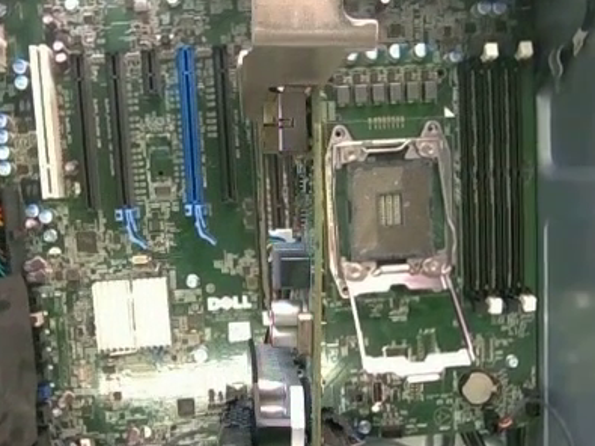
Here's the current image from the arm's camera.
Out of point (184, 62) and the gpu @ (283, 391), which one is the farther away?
Point (184, 62).
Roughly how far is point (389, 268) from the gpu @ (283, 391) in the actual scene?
About 23 cm.
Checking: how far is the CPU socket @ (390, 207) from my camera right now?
About 36 cm.
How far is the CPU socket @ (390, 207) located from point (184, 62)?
About 15 cm.
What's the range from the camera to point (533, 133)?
About 37 cm.
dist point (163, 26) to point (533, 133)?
About 23 cm.
